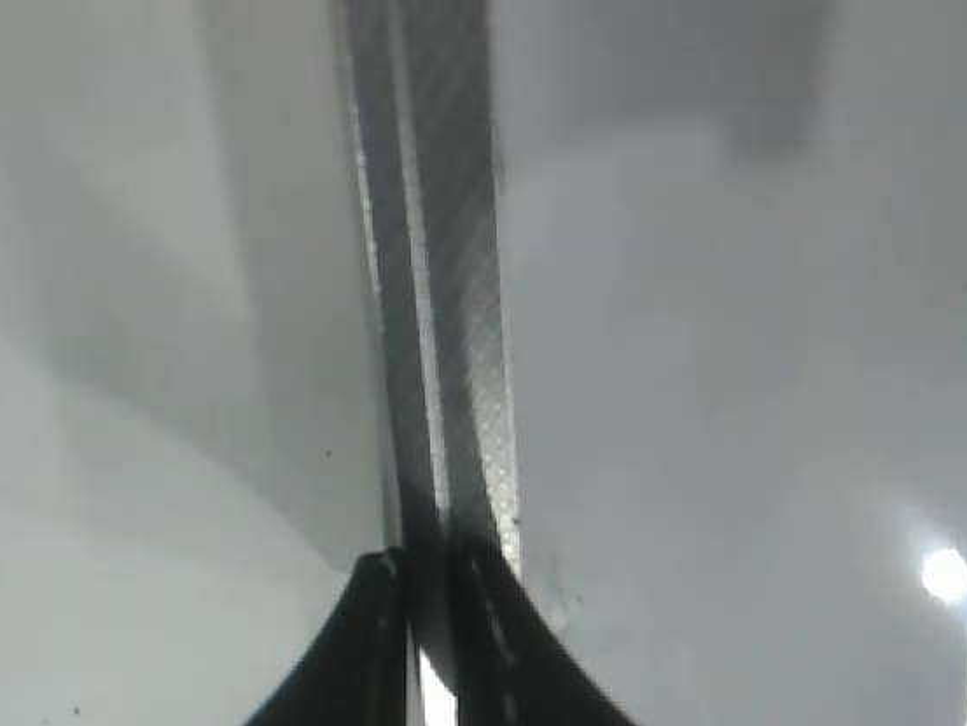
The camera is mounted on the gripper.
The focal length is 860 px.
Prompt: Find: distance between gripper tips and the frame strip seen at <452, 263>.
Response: Approx. 5.3 centimeters

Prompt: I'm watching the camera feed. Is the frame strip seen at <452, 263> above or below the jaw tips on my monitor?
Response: Above

